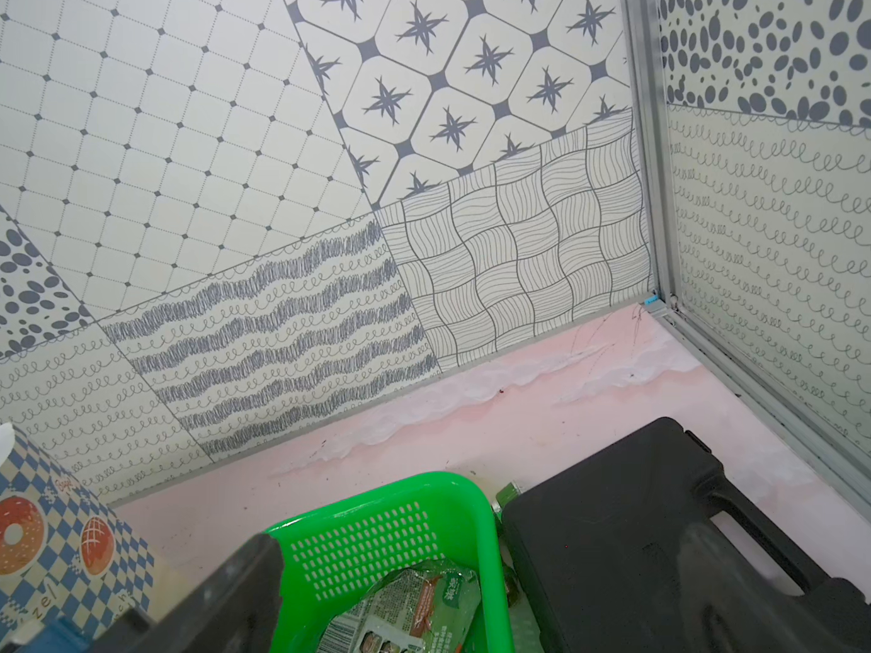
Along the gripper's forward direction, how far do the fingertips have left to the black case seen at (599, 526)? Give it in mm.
168
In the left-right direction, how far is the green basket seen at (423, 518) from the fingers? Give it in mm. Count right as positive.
-50
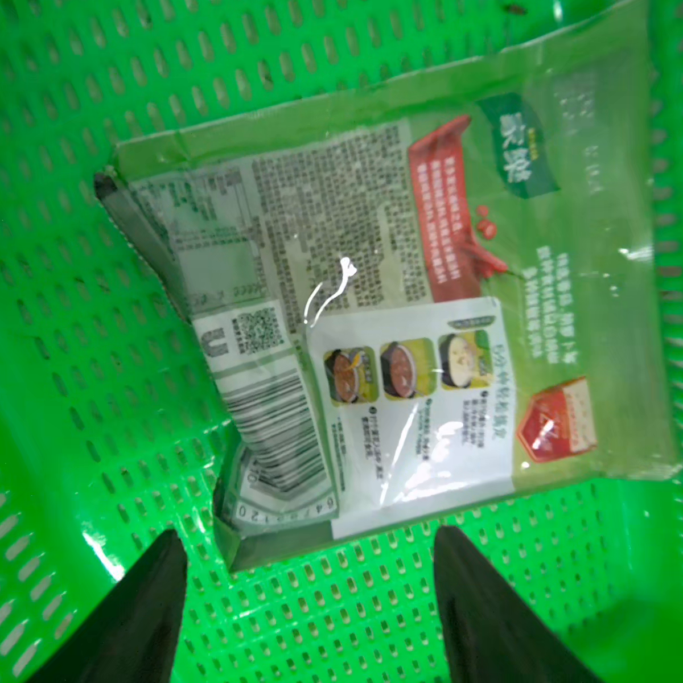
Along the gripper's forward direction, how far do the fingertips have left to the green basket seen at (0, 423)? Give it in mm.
32
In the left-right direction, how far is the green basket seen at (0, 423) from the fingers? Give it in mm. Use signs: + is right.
-96
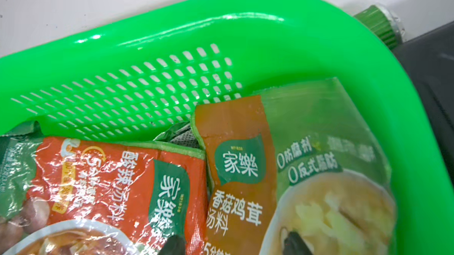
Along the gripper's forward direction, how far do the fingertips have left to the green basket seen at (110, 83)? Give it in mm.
71
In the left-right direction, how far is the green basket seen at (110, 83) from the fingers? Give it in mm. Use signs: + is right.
-69
